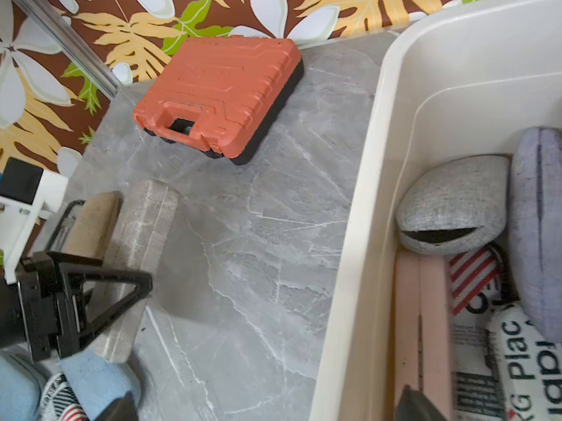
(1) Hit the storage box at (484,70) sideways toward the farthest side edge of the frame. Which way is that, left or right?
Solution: Left
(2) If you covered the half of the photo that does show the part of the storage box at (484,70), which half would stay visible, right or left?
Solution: Left
